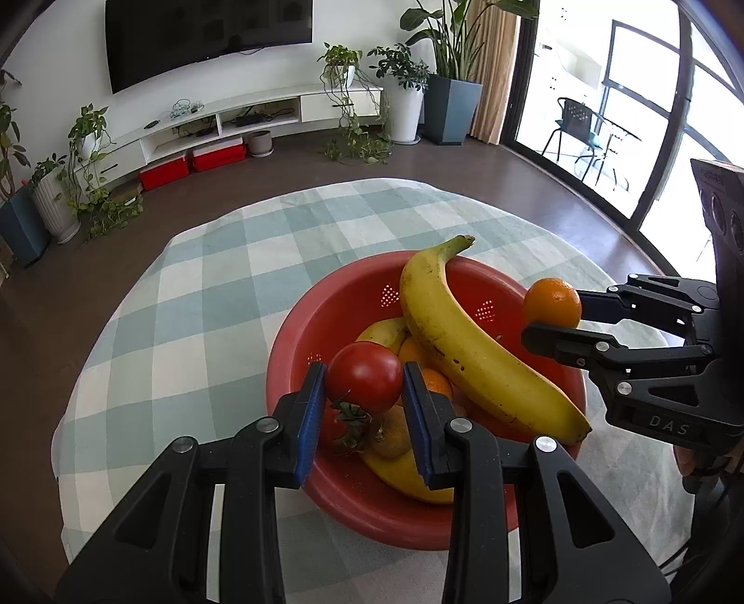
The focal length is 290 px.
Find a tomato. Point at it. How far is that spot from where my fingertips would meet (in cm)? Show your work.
Where the fingertips would meet: pixel (362, 372), depth: about 13.1 cm
Tomato: pixel (365, 374), depth: about 10.4 cm
Ahead = object depth - fingertip depth = 10.4 - 13.1 = -2.7 cm
Right of the fingertips: about 0.1 cm
Down from the fingertips: about -0.6 cm
Straight-line distance = sqrt(ahead^2 + right^2 + down^2) = sqrt((-2.7)^2 + 0.1^2 + (-0.6)^2) = 2.8 cm
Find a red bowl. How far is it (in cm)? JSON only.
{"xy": [357, 294], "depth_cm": 20.1}
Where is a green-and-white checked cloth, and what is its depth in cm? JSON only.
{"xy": [179, 359], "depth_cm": 20.1}
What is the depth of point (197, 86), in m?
1.242
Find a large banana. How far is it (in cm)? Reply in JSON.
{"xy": [487, 372], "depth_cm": 13.3}
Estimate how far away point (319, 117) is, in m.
1.476
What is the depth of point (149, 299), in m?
0.239
